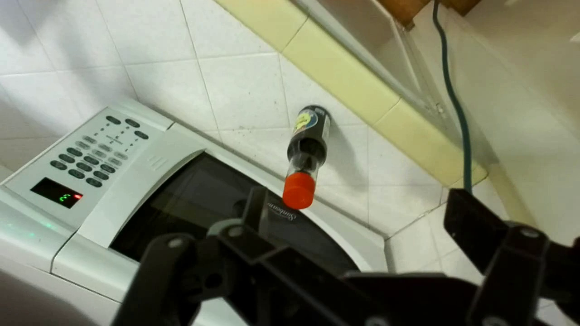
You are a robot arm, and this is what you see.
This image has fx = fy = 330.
**For my depth test, please say which of the label seen at (x=306, y=120) and the display seen at (x=57, y=193) is the farther object. Return JSON.**
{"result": "label"}

**If you stretched a string from the dark bottle seen at (x=306, y=147) straight to the label seen at (x=306, y=120), how long would it be? Report lengths in centimeters. No need to be exact. Return JSON.**
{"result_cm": 5}

**Grasp planning: width of the dark bottle? Report lengths in centimeters. No need to be exact. Return JSON.**
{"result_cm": 4}

